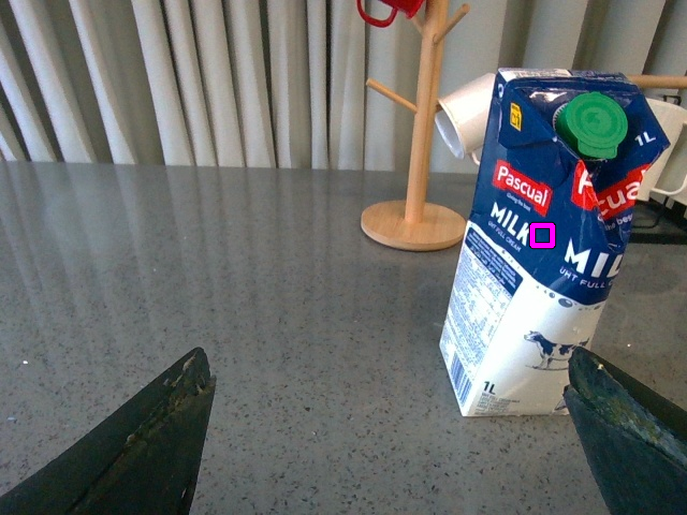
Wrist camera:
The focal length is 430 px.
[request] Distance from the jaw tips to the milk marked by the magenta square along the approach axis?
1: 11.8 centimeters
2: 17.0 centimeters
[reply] 1: 11.8 centimeters
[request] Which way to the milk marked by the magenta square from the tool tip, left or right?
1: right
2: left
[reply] 1: right
